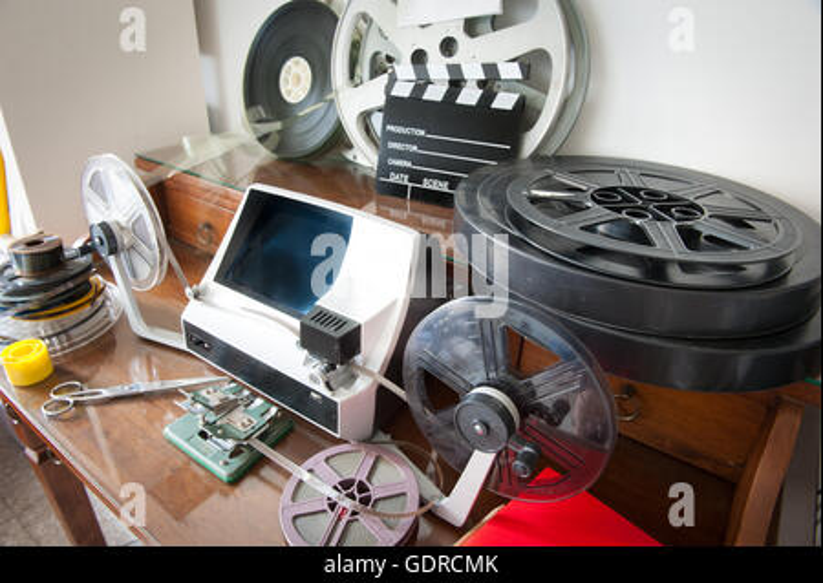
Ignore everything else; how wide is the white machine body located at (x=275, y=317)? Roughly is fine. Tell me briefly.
It measures about 199 mm.

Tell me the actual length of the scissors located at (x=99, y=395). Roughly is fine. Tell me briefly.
Roughly 176 mm.

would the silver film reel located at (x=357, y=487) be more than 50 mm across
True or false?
True

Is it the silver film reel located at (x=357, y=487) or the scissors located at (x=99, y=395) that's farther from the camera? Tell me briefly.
The scissors.

